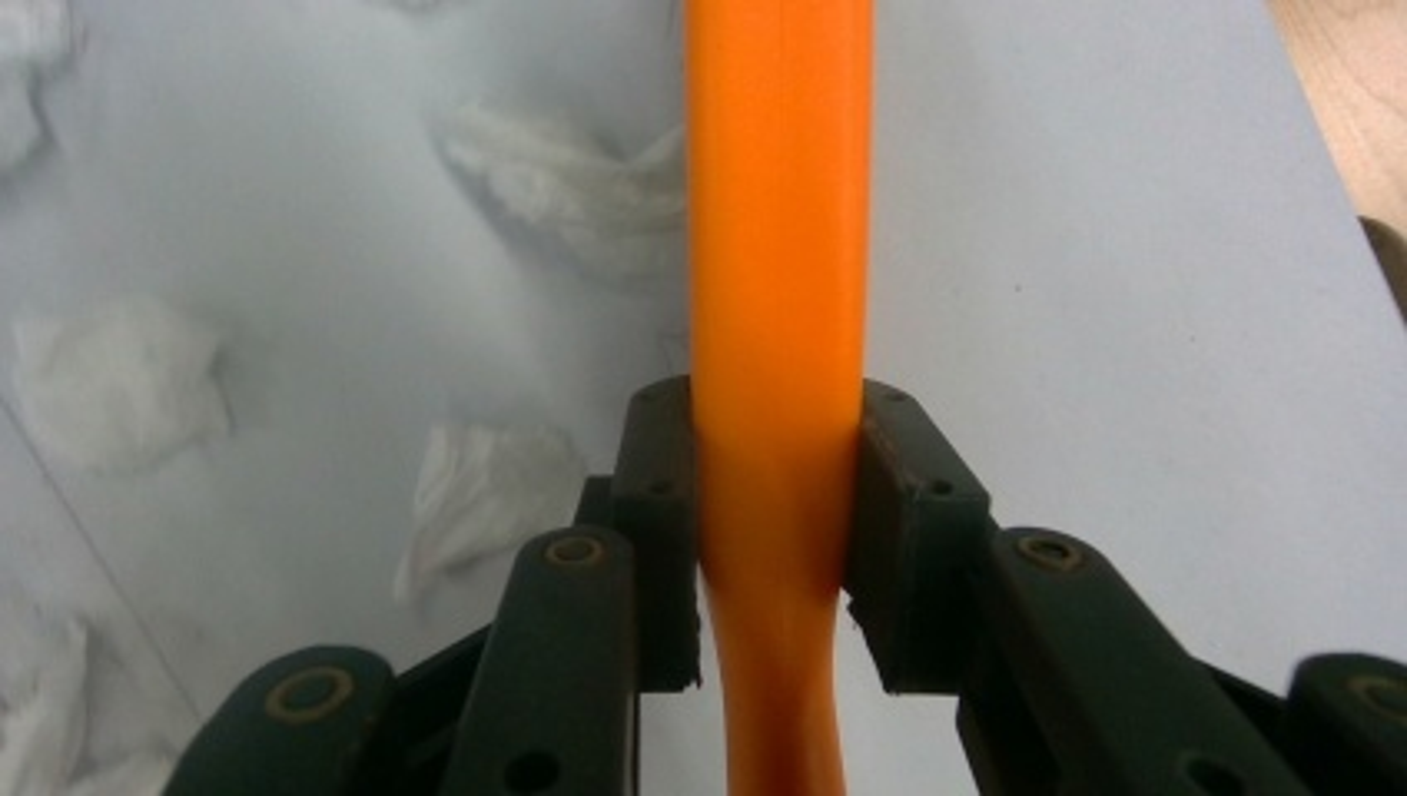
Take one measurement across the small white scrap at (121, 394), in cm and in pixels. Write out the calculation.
True size ≈ 3.1 cm
Opposite edges: (113, 304), (129, 469)
Size in pixels = √((129 - 113)² + (469 - 304)²) = 166 px
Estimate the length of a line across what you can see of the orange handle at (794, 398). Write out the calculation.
True size ≈ 2.0 cm
Opposite edges: (695, 398), (857, 398)
Size in pixels = 857 - 695 = 162 px
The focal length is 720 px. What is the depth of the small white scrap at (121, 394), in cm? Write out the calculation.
Distance = focal length · true size / size in pixels = 720 · 3.1 / 166 = 13.4 cm
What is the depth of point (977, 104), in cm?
17.1
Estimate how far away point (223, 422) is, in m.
0.139
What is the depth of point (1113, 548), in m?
0.180
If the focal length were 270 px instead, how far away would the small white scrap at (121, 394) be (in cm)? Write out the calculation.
Distance = focal length · true size / size in pixels = 270 · 3.1 / 166 = 5.0 cm
